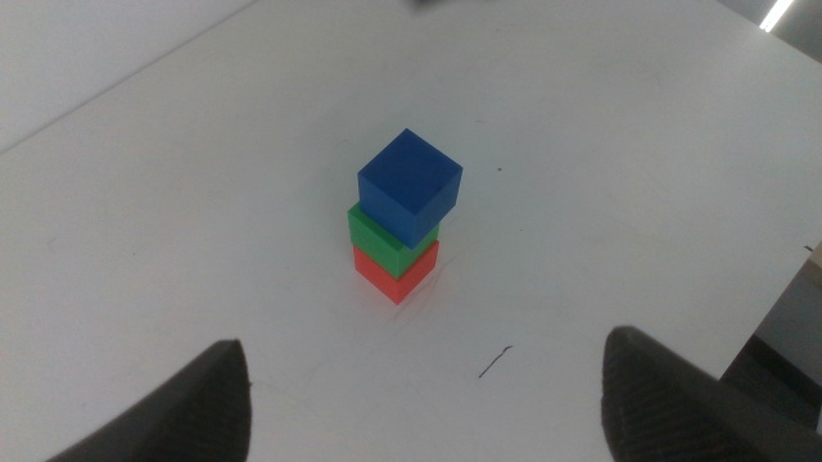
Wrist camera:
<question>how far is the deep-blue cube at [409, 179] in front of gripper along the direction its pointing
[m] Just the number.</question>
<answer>0.268</answer>
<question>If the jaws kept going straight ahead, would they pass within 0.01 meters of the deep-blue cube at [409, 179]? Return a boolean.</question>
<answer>False</answer>
